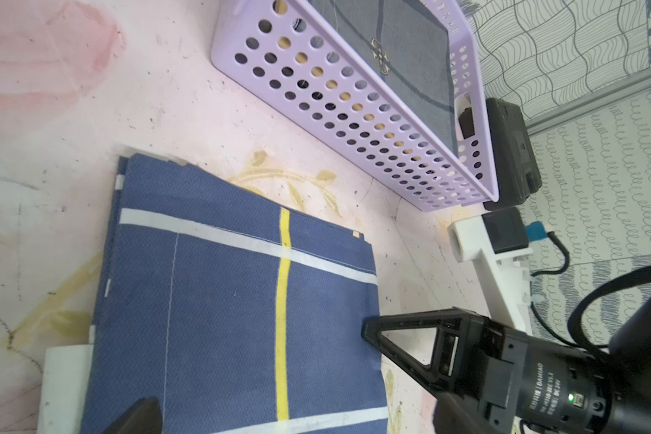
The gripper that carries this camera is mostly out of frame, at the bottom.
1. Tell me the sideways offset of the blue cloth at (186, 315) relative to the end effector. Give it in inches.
2.5 in left
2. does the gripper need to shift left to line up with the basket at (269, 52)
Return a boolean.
true
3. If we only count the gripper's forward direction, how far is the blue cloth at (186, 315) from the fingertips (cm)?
~7.0 cm
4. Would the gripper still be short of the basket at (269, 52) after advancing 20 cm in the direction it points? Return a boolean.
false
